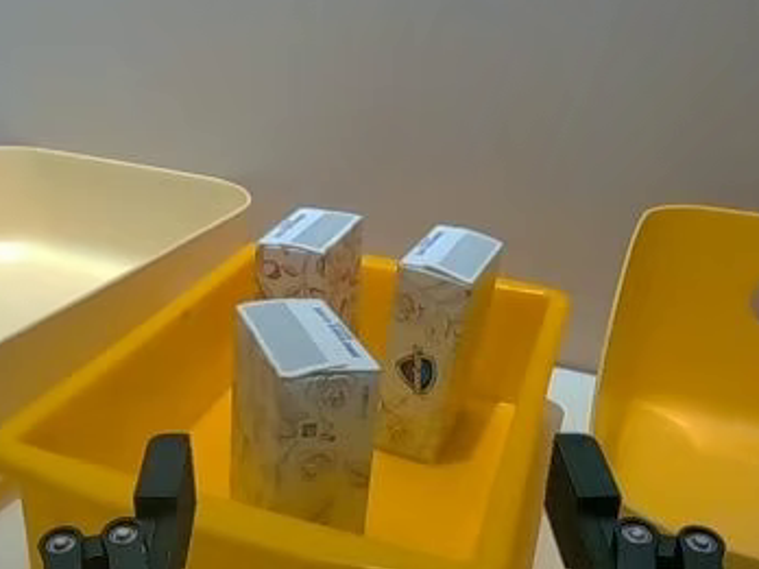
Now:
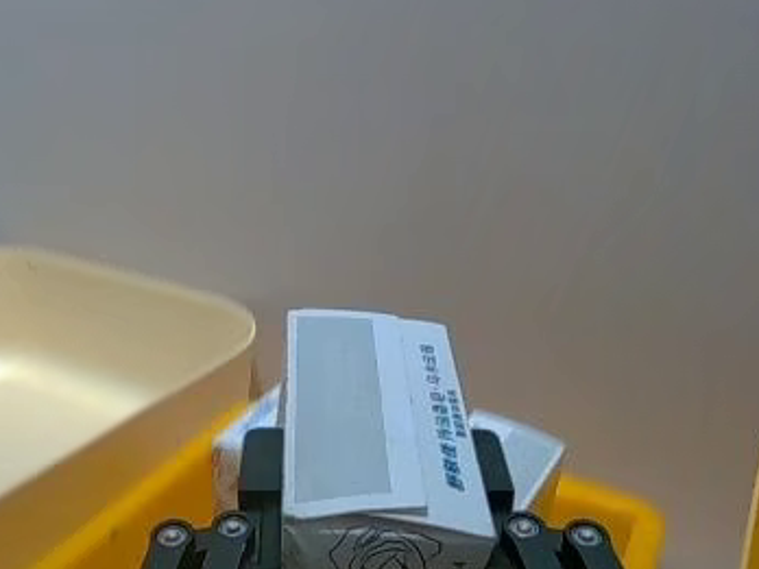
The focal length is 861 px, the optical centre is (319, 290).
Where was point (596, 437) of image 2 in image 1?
[518, 263]
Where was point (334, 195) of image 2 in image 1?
[313, 85]
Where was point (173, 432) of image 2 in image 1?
[200, 266]
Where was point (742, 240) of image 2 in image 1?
[620, 106]
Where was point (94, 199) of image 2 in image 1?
[101, 99]
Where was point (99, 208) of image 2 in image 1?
[105, 107]
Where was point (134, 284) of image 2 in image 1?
[138, 170]
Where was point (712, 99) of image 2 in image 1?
[599, 2]
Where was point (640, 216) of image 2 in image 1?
[549, 91]
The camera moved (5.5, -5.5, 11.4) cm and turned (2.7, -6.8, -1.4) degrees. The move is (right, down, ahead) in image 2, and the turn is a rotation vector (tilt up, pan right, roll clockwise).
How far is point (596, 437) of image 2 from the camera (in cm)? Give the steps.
In image 1: (518, 263)
Lens distortion: small
Corrected for the turn = (518, 263) rotated by (-2.7, 6.8, 1.4) degrees = (629, 310)
Shift in y = 310 - 437 = -127 px
Pixels from centre = 310 - 290 = 20 px
Depth = (focal length * move down - pixels from centre * move ahead) / shift = (861 * (-5.5) - 20 * 11.4) / (-127) = (-4735.5 - 228) / (-127) = -4963.5 / (-127) = 39.1 cm
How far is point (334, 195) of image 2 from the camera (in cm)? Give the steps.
In image 1: (313, 85)
Lens distortion: small
Corrected for the turn = (313, 85) rotated by (-2.7, 6.8, 1.4) degrees = (420, 127)
Shift in x = 420 - 334 = 86 px
Pixels from centre = 420 - 319 = 101 px
Depth = (focal length * move right - pixels from centre * move ahead) / shift = (861 * 5.5 - 101 * 11.4) / 86 = (4735.5 - 1151.4) / 86 = 3584.1 / 86 = 41.7 cm
